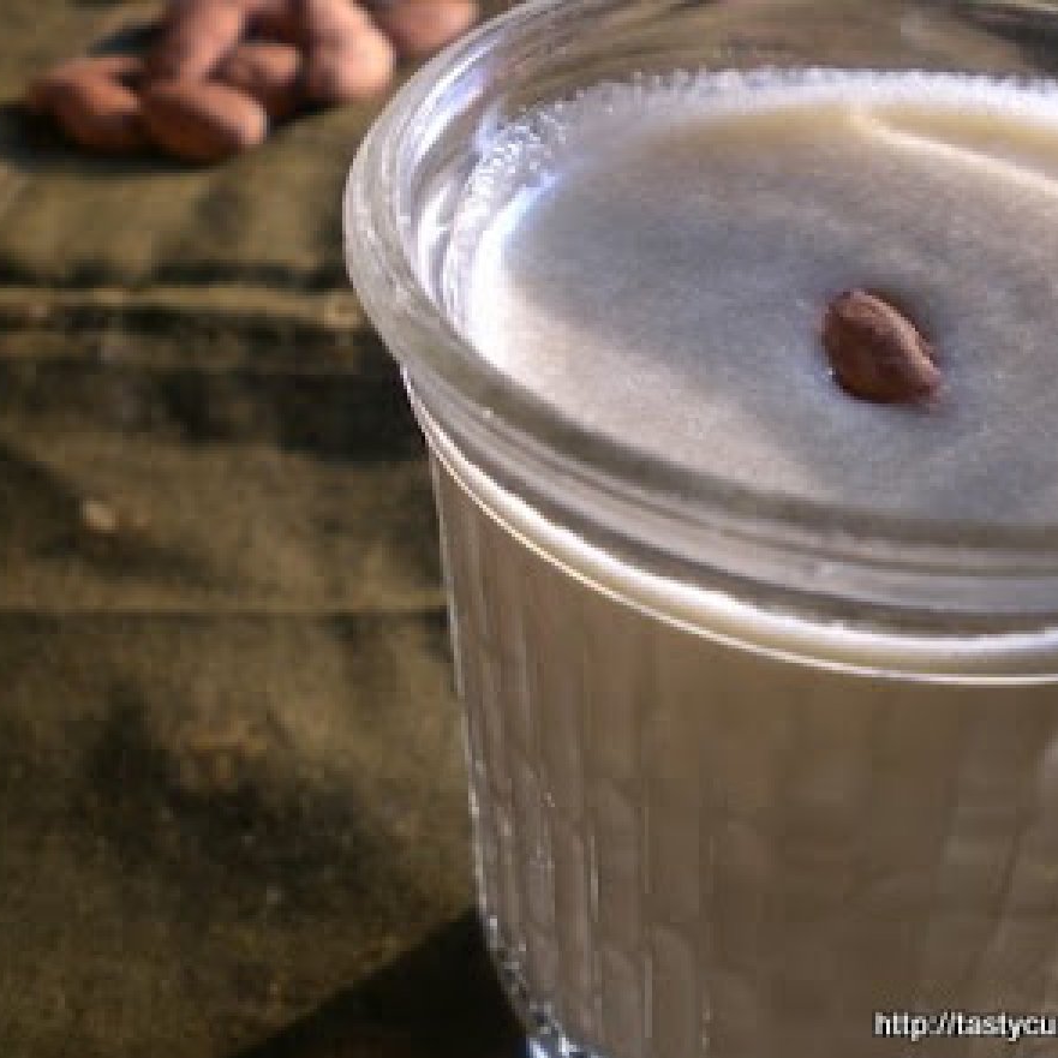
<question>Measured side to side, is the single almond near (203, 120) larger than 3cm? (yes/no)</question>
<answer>no</answer>
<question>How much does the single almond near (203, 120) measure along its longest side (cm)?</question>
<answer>2.0cm</answer>
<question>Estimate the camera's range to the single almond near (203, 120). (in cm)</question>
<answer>44.4cm</answer>
